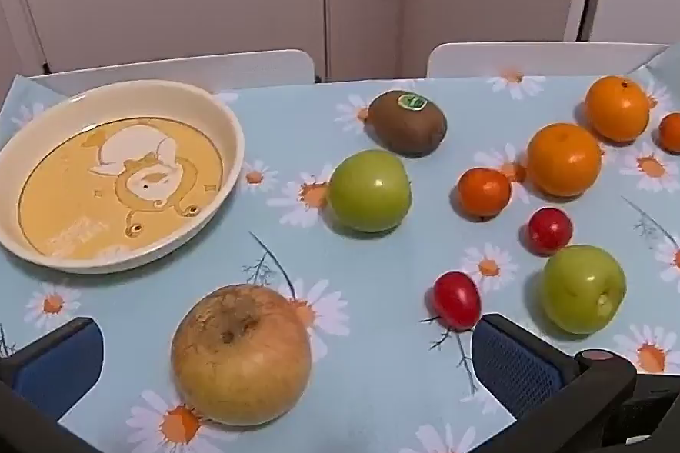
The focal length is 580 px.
If the yellow-brown pear were shoved sideways into the kiwi, which side of the yellow-brown pear would take the hit, left or right, as the camera sees it?
Right.
Pick the item nearer the photo's right edge: the yellow-brown pear or the kiwi?
The kiwi.
Advising a photographer using on-camera flash on two matching objects: which risks being overexposed, the kiwi or the yellow-brown pear?
The yellow-brown pear.
